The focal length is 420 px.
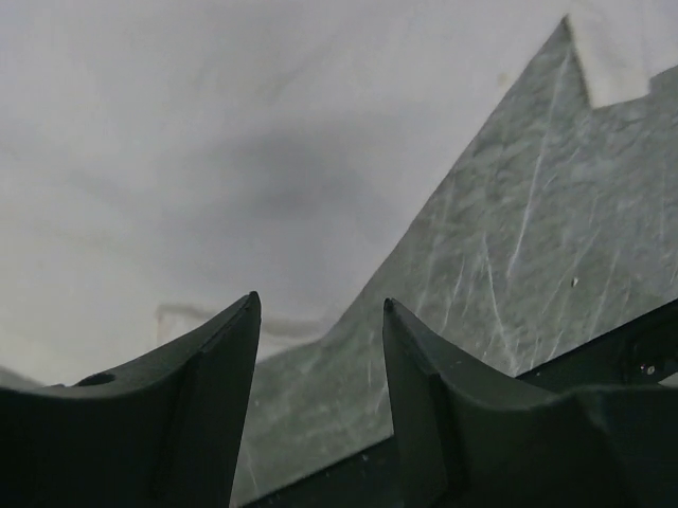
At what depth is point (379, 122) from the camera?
10.50 inches

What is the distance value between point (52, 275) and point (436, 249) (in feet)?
0.805

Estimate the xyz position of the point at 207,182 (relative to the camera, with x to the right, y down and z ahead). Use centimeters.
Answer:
(-7.5, -4.3, 23.8)

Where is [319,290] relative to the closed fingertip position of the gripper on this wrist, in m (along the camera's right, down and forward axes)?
(-0.006, 0.005, 0.134)

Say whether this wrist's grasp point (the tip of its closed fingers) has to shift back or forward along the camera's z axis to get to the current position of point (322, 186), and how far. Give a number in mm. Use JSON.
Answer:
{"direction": "forward", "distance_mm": 115}

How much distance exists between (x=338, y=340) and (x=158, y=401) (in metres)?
0.239

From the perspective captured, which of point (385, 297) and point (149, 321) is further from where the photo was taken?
point (385, 297)

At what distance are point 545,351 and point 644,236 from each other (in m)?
0.150

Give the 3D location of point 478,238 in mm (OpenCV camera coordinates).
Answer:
(110, -14, 322)

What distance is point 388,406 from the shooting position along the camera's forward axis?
33.4 cm

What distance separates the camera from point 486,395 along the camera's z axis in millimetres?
67

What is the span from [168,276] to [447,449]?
8.54 inches

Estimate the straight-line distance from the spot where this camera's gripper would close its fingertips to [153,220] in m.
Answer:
0.135

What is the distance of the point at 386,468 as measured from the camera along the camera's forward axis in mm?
347

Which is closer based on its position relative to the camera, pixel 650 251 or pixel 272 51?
pixel 272 51

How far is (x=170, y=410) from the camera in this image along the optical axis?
69 mm

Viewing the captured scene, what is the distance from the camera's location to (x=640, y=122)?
35.4cm

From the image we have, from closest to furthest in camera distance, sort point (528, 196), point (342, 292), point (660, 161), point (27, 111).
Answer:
point (27, 111) → point (342, 292) → point (528, 196) → point (660, 161)

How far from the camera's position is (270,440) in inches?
11.89

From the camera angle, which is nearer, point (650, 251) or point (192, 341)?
point (192, 341)

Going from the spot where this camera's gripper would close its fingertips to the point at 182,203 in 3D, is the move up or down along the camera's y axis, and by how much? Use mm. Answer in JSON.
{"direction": "up", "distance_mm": 48}

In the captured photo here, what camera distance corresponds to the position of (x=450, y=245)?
31.4cm

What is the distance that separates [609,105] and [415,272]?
0.216 metres

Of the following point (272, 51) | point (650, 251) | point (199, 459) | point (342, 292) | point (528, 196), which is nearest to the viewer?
point (199, 459)

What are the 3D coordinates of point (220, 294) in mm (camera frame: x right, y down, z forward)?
(-73, 24, 259)

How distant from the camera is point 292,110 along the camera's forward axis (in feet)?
0.803

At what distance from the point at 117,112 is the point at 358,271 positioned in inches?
6.81
